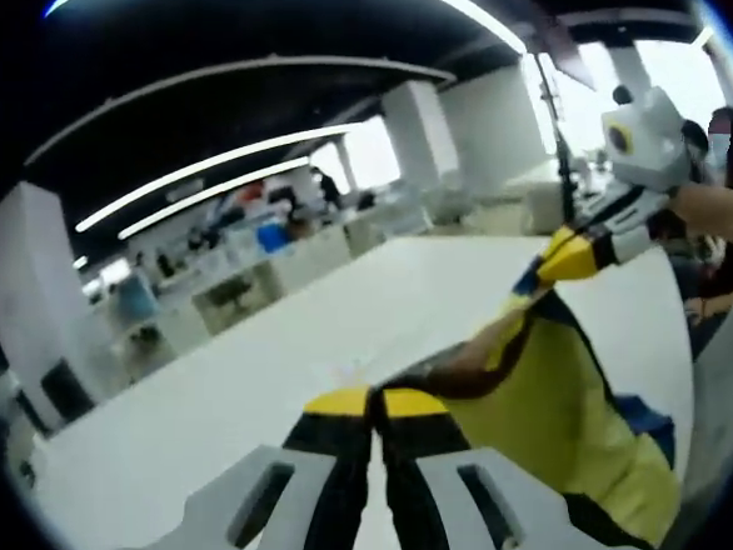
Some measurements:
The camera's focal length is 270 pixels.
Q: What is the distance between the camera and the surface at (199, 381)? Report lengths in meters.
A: About 0.581 meters from the camera.
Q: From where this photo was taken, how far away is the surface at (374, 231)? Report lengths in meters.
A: About 2.467 meters from the camera.
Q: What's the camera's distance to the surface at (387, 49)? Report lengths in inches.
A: Its depth is about 105.3 inches.
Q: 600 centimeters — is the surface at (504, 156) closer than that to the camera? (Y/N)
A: Y
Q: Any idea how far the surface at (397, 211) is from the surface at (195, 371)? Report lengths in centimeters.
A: 236.4 centimeters
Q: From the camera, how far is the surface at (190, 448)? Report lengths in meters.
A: I'd say 0.353 meters.
